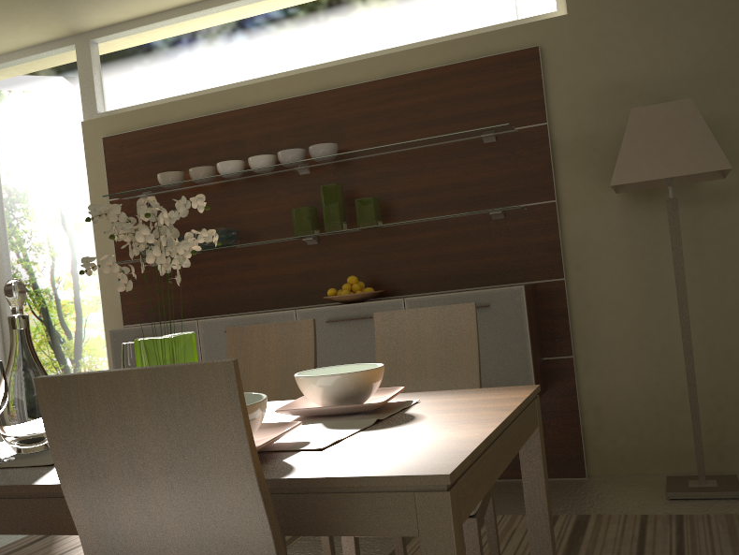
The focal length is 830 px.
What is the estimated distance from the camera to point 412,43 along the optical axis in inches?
186

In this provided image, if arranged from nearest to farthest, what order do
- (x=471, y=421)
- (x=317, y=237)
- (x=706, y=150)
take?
1. (x=471, y=421)
2. (x=706, y=150)
3. (x=317, y=237)

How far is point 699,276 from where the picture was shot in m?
4.15

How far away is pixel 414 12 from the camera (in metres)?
4.73

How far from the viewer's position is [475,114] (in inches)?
176

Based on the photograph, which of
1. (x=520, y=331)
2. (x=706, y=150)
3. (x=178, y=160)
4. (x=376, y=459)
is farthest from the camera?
(x=178, y=160)

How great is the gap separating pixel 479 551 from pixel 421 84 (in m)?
2.91

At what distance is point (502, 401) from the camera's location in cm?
204

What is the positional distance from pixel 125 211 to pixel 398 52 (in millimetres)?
1978

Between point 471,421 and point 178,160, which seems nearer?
point 471,421

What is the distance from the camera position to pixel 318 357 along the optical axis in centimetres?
443

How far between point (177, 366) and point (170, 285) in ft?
13.2

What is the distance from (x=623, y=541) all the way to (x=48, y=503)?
2.41m

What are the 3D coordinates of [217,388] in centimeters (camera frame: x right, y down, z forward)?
(-23, 17, 122)

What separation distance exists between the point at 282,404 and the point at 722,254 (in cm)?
265

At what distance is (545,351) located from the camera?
437cm

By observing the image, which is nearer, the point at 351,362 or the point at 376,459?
the point at 376,459

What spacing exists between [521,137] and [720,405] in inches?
66.0

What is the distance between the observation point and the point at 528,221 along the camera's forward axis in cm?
438

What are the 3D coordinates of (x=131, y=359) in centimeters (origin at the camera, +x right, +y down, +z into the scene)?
(-66, 23, 227)

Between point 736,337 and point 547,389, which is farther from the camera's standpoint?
point 547,389

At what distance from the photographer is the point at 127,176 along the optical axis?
5.22 meters

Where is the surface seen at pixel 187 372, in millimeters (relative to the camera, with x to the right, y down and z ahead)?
(-273, 143, 1233)
